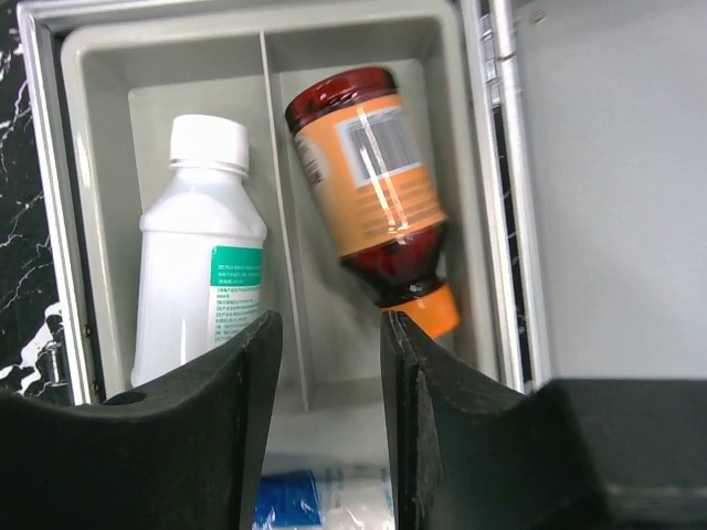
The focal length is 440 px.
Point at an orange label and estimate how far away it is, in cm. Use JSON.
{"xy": [359, 151], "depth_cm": 14.7}
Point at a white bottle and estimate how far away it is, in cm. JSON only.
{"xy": [204, 232], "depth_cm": 15.0}
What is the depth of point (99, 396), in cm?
16.0
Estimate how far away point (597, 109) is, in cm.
19.6
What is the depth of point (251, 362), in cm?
10.2
